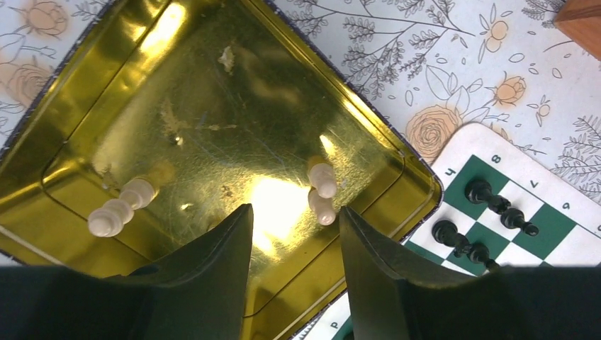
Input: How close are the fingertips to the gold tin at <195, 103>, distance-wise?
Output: Roughly 8.9 centimeters
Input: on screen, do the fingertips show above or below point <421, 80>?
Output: Below
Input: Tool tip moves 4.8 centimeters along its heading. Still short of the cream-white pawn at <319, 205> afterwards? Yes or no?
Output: No
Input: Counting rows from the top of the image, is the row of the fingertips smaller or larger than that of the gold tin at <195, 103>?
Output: Larger
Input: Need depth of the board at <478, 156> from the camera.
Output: Roughly 20.5 centimeters
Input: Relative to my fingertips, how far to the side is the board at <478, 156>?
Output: 12.1 centimeters to the right
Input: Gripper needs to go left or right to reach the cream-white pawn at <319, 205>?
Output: Right
